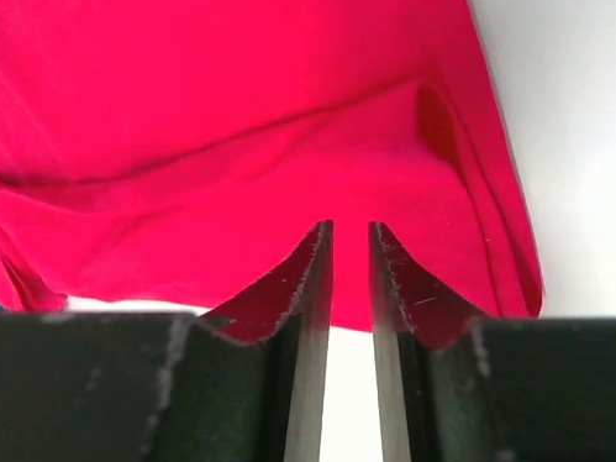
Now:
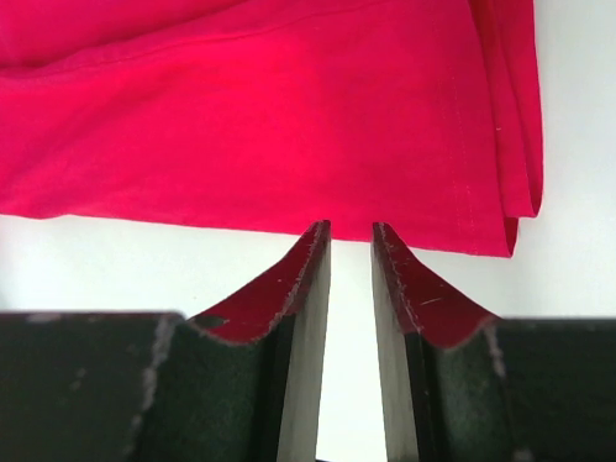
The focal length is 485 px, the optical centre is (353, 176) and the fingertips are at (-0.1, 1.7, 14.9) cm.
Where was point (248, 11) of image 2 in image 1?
[257, 141]
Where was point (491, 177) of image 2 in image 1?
[486, 282]
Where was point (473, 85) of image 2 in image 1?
[457, 201]
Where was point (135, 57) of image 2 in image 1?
[169, 177]
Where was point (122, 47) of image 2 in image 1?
[161, 170]
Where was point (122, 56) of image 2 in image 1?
[159, 176]
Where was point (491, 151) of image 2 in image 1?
[483, 259]
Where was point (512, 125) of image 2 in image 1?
[500, 236]
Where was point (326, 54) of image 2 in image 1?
[326, 173]
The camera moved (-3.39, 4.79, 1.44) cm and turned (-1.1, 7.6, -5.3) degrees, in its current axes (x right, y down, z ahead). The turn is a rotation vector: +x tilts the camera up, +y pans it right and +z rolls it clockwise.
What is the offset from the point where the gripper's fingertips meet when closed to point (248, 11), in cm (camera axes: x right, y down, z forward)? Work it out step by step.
Match in image 1: (257, 141)
Lens distortion: small
With the camera's turn undone = (257, 141) rotated by (1.1, -7.6, 5.3) degrees = (192, 118)
Shift in y = 118 - 11 = 107 px
Pixels from centre = 118 - 176 = -58 px
Depth = (focal length · move down - pixels from centre · move ahead) / shift = (485 · 4.79 - (-58) · 1.44) / 107 = (2323.15 - (-83.52)) / 107 = 2406.67 / 107 = 22.5 cm
Right of the camera = (x - centre x) · depth / focal length = (248 - 353) · 22.5 / 485 = -4.9 cm
Down from the camera = (y - centre y) · depth / focal length = (11 - 176) · 22.5 / 485 = -7.7 cm
From the fingertips = (right, down, depth) - fingertips = (-4.9, -7.7, 22.5) - (-0.1, 1.7, 14.9) = (-4.8, -9.4, 7.6) cm
Between the fingers? no
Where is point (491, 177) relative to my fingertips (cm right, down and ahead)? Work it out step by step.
Match in image 1: (486, 282)
Lens distortion: small
With the camera's turn undone = (486, 282) rotated by (1.1, -7.6, 5.3) degrees = (409, 278)
Shift in y = 278 - 177 = 101 px
Pixels from centre = 278 - 176 = 102 px
Depth = (focal length · move down - pixels from centre · move ahead) / shift = (485 · 4.79 - 102 · 1.44) / 101 = (2323.15 - 146.88) / 101 = 2176.27 / 101 = 21.5 cm
Right of the camera = (x - centre x) · depth / focal length = (491 - 353) · 21.5 / 485 = 6.1 cm
Down from the camera = (y - centre y) · depth / focal length = (177 - 176) · 21.5 / 485 = 0.0 cm
From the fingertips = (right, down, depth) - fingertips = (6.1, 0.0, 21.5) - (-0.1, 1.7, 14.9) = (6.2, -1.7, 6.6) cm
Between the fingers? no
